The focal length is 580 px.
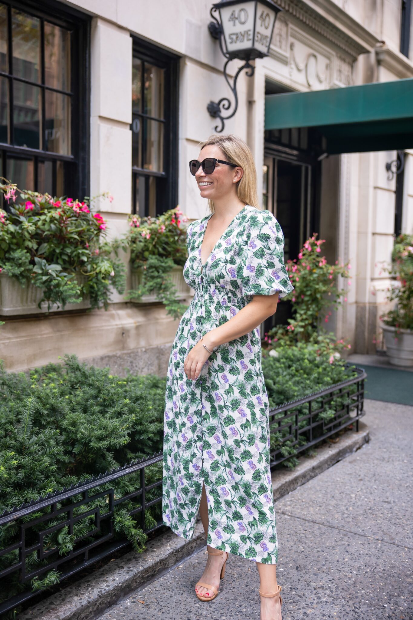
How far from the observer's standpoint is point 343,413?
5086 millimetres

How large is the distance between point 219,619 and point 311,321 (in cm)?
491

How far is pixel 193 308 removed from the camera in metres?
2.65

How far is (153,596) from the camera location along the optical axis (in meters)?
2.75

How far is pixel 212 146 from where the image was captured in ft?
8.49

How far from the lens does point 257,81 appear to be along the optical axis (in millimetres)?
6883

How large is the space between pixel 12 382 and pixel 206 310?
170cm

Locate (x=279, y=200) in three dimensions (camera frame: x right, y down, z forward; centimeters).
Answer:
(120, -180, 951)

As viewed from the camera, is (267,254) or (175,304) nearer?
(267,254)

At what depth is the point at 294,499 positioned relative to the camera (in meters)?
3.93

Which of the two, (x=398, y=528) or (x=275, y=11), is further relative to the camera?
(x=275, y=11)

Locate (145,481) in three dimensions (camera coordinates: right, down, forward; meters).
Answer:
(-0.34, 0.96, 3.24)

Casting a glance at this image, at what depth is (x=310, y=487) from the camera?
411cm

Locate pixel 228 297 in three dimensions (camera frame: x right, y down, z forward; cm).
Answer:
(10, -5, 254)

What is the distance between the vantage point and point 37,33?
463 centimetres

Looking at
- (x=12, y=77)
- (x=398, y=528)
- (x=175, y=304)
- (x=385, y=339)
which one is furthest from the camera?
(x=385, y=339)

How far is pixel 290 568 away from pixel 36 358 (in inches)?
100

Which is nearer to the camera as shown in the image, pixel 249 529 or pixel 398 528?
pixel 249 529

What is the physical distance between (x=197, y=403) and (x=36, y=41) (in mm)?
3542

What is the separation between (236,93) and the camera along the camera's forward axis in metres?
6.18

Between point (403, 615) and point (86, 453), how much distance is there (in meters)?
1.75

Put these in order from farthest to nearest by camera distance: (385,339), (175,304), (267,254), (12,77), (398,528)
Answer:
(385,339)
(175,304)
(12,77)
(398,528)
(267,254)

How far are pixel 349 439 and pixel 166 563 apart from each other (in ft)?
8.17
